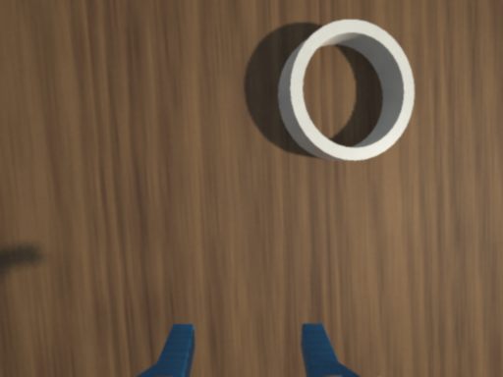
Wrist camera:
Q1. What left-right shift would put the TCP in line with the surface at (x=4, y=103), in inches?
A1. Close to 5.6 in to the left.

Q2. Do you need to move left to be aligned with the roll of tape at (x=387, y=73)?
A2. No.

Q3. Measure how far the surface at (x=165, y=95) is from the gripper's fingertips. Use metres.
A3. About 0.158 m.

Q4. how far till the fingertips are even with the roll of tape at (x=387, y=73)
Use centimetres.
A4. Approx. 16.3 cm.

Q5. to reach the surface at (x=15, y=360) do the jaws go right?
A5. No.

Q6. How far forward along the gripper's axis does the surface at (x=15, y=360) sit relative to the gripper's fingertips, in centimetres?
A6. About 5.8 cm, forward only.

